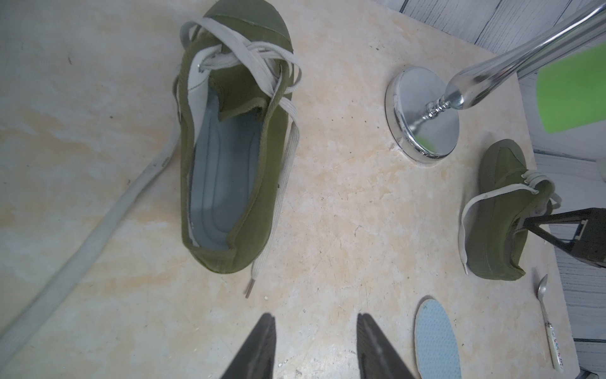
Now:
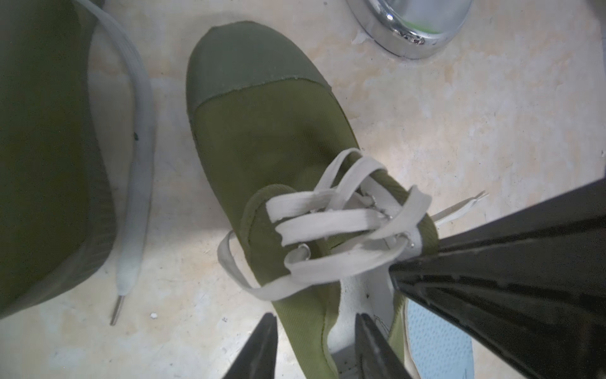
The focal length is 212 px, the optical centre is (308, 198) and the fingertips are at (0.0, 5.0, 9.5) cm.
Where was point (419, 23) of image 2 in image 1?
[426, 144]
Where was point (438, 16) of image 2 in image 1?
[438, 143]
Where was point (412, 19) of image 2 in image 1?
[421, 141]
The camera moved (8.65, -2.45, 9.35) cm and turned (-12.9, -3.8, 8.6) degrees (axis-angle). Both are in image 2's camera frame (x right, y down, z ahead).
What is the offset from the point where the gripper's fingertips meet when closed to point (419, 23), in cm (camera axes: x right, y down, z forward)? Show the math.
Same point in image 1: (426, 144)
Lens distortion: small, but non-square pixels can throw off triangulation
Estimated depth ≈ 18.7 cm
Right of the camera ≈ 9.8 cm
Down from the camera ≈ -14.5 cm
Offset = (right, down, depth) - fingertips = (9.8, -14.5, 18.7) - (0.0, 5.0, 9.5) = (9.8, -19.5, 9.2) cm
Would closing now pinch that exact spot? no
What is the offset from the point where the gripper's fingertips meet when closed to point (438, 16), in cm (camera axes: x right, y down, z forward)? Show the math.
Same point in image 1: (438, 143)
Lens distortion: small, but non-square pixels can throw off triangulation
Estimated depth ≈ 19.4 cm
Right of the camera ≈ 11.9 cm
Down from the camera ≈ -15.6 cm
Offset = (right, down, depth) - fingertips = (11.9, -15.6, 19.4) - (0.0, 5.0, 9.5) = (11.9, -20.6, 9.9) cm
Would closing now pinch that exact spot? no
